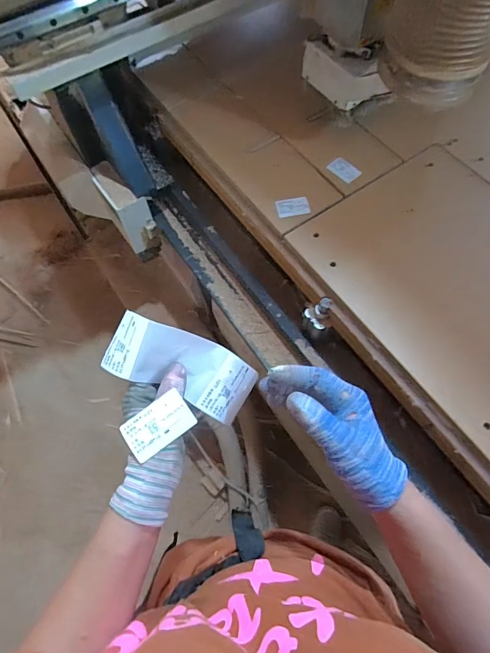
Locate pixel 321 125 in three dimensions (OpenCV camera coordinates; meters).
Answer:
(0.155, -0.405, 0.787)

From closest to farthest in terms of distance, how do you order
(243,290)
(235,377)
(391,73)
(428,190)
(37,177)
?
(235,377) → (391,73) → (428,190) → (243,290) → (37,177)

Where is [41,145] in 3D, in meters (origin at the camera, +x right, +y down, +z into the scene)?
(-0.540, -0.479, 1.032)

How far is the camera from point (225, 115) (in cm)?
82.9

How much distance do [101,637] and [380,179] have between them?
2.583 feet

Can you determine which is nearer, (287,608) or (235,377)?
(287,608)

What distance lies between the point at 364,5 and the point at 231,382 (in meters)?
0.651

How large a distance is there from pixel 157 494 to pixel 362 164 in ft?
2.313

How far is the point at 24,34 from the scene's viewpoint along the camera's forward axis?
0.661 m

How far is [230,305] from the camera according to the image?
83.6 centimetres

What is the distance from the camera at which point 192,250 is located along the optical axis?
0.905 meters

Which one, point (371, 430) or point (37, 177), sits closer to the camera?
point (371, 430)

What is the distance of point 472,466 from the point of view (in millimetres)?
563

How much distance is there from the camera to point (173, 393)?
1.153 feet

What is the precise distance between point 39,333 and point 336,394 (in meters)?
1.480

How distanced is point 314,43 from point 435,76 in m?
0.258

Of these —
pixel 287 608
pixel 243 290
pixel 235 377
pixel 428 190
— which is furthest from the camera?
pixel 243 290

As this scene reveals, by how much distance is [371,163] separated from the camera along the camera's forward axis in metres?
0.766

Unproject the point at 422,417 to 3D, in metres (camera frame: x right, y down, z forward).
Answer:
(0.273, 0.140, 0.599)

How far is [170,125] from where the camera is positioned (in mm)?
874

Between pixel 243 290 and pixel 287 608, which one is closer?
pixel 287 608

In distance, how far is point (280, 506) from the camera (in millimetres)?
1263

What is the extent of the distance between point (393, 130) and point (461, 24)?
0.759 feet
